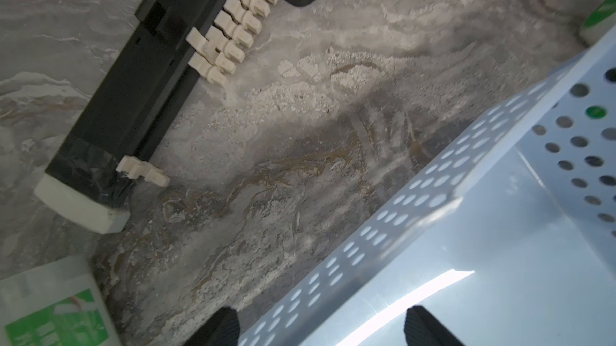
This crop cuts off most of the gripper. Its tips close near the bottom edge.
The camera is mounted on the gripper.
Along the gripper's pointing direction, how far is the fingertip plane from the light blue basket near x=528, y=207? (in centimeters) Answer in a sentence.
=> The along-axis distance from the fingertips to the light blue basket near x=528, y=207 works out to 9.2 centimeters.
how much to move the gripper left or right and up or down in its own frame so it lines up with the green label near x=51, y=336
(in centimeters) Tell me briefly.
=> You'd move 14.9 centimeters to the left and 3.5 centimeters down.
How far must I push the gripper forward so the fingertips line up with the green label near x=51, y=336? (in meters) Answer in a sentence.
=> For the fingertips to be even with the green label near x=51, y=336, the arm must advance 0.017 meters.
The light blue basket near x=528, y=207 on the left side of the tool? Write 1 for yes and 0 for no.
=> 0
